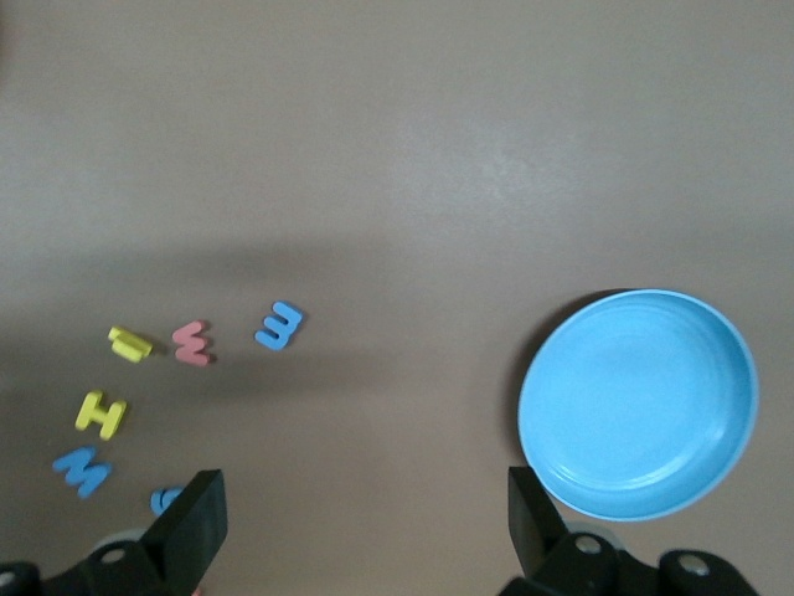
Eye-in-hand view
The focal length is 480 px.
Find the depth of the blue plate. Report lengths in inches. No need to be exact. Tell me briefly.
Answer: The distance between the lens and the blue plate is 16 in.
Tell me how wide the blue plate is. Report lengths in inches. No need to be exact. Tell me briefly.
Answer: The real-world width of the blue plate is close to 8 in.
